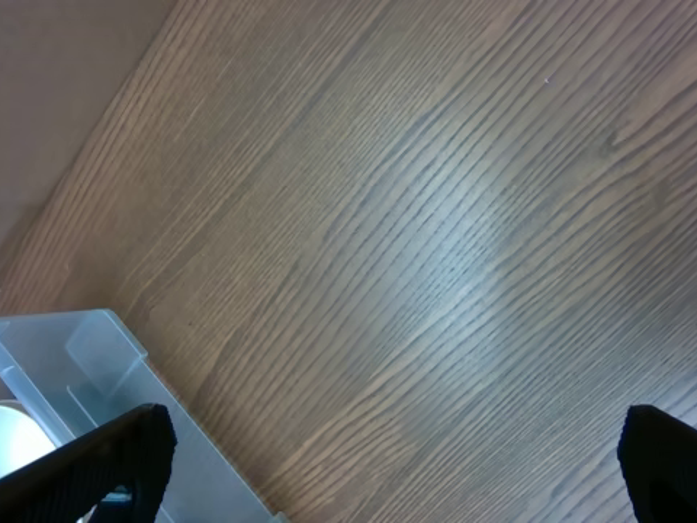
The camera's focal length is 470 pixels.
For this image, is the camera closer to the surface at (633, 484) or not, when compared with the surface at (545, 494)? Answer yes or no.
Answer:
yes
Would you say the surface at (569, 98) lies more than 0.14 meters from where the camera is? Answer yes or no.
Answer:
yes
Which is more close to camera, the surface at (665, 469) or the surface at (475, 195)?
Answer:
surface at (665, 469)
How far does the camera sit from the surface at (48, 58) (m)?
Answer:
0.409
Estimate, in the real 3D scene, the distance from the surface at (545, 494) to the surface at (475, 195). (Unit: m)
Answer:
0.247
